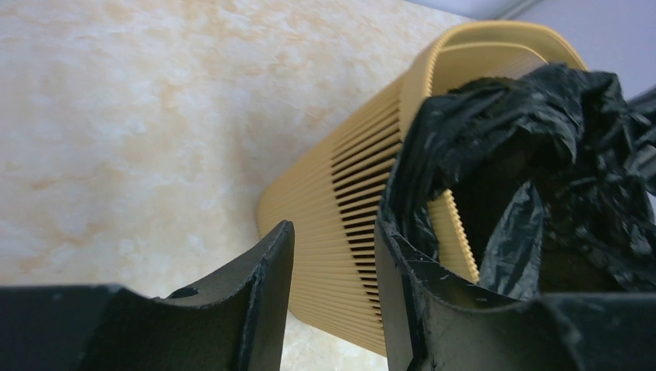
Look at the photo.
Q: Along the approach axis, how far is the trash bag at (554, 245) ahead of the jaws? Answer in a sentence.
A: In the pointing direction, the distance still to close between the jaws and the trash bag at (554, 245) is 3.0in.
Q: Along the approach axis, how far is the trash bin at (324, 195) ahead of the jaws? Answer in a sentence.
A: In the pointing direction, the distance still to close between the jaws and the trash bin at (324, 195) is 3.2in.
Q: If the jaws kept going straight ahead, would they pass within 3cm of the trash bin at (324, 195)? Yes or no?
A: no
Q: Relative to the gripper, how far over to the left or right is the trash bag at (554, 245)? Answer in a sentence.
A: Compared with the fingertips, the trash bag at (554, 245) sits off to the side by 8.2in to the right.
